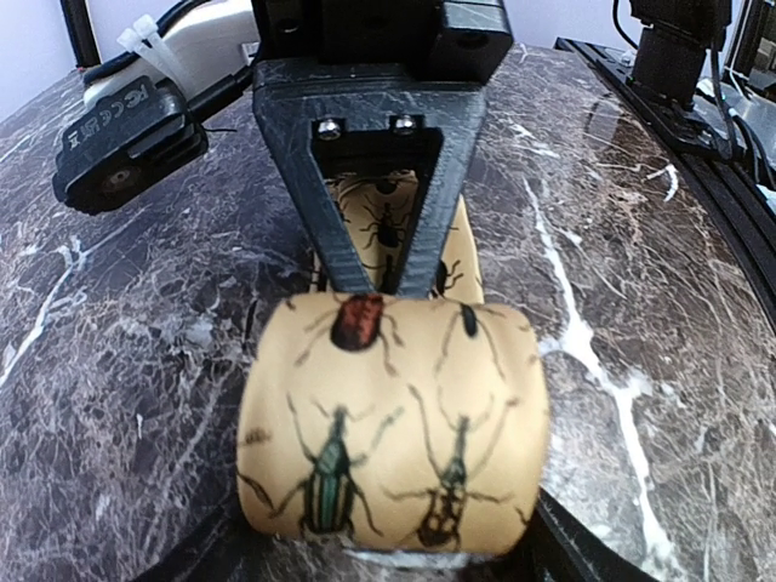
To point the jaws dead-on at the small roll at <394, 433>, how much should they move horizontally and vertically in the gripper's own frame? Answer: Pointing the fingers straight at the small roll at <394, 433> calls for a shift of 0.0in to the right and 1.7in up.
